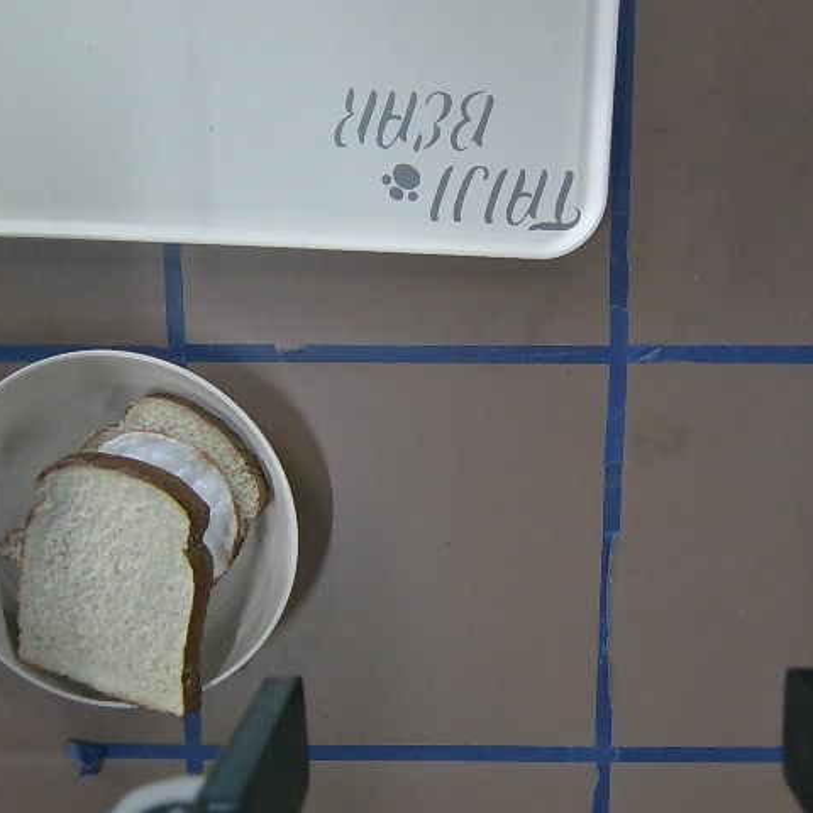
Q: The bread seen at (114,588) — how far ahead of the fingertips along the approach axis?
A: About 245 millimetres along the axis.
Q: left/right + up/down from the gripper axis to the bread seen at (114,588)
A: The gripper should go 205 millimetres to the left and 65 millimetres down.
